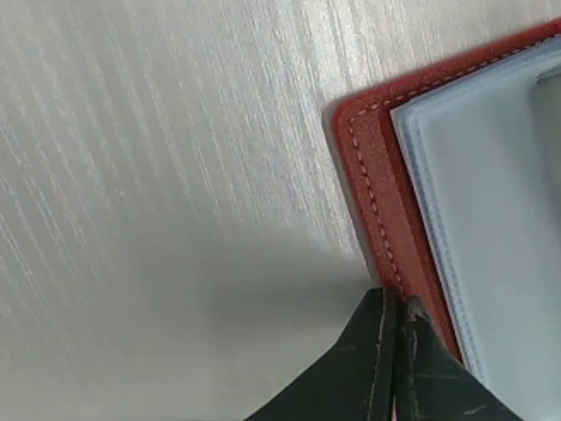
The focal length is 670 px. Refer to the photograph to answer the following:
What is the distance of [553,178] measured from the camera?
0.143 meters

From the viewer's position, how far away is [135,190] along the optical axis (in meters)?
0.127

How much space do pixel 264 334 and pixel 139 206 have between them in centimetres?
3.7

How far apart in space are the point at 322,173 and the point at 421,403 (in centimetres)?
6.3

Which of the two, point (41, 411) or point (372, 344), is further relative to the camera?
point (41, 411)

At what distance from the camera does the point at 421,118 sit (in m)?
0.132

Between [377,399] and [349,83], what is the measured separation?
69 millimetres

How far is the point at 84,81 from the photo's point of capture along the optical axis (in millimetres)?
120

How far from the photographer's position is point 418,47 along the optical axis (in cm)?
13.6

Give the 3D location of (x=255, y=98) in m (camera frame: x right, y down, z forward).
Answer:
(-0.004, -0.021, 0.129)

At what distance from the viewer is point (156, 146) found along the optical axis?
12.6 centimetres

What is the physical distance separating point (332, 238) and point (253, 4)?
4.9cm

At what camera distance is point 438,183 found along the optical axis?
137 mm

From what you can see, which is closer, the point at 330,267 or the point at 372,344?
the point at 372,344

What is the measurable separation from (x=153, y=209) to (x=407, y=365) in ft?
0.187

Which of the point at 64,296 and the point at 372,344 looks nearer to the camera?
the point at 372,344

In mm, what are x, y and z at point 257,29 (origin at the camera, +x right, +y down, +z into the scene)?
(-4, -33, 126)

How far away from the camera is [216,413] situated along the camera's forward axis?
0.468 ft

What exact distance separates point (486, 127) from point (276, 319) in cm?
6.0

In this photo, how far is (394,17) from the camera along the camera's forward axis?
0.133 metres

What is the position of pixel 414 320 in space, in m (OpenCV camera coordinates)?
(0.025, 0.020, 0.120)
